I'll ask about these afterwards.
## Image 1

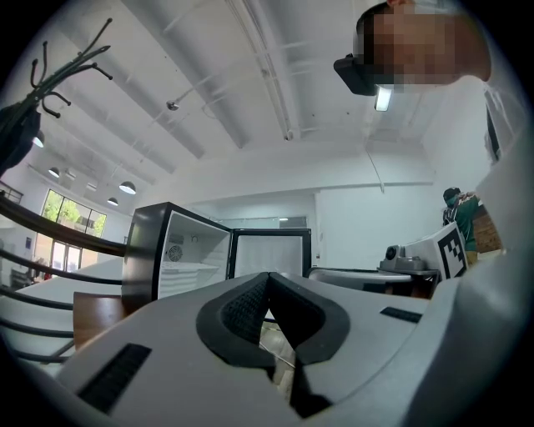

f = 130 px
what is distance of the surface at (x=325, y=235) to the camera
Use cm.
219.7 cm
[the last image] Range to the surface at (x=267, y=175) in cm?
291.9 cm
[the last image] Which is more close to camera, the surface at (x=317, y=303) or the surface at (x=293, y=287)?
the surface at (x=317, y=303)
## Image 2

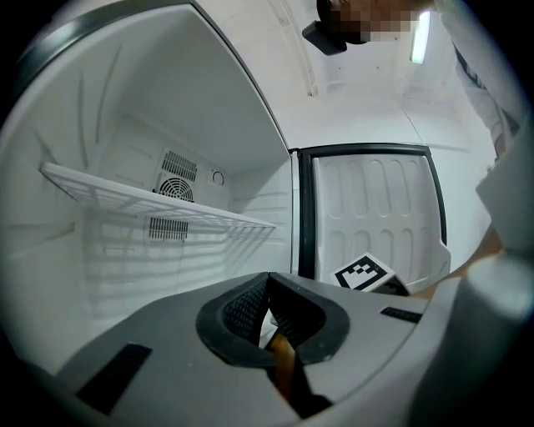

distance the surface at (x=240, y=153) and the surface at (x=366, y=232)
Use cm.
37.7 cm
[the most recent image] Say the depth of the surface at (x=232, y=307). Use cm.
6.1 cm
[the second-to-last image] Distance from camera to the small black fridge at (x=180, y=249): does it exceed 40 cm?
yes
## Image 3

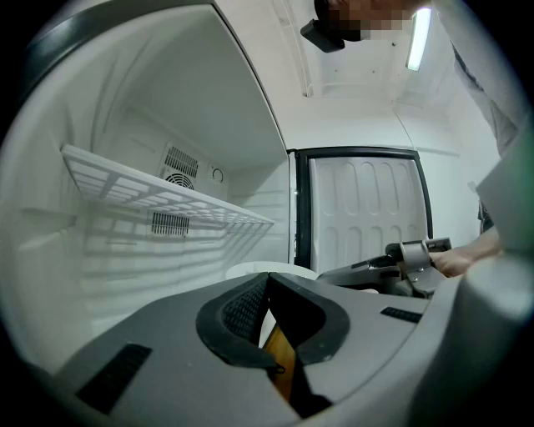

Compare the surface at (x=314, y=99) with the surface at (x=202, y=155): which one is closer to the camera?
the surface at (x=202, y=155)
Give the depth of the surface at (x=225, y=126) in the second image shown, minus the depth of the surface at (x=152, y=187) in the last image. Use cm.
14.2 cm
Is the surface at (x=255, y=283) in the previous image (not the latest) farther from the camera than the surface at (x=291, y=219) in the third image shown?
no
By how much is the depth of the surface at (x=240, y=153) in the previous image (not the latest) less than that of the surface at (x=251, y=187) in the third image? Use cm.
6.4 cm
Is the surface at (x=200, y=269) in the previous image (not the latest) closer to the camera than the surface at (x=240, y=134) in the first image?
yes
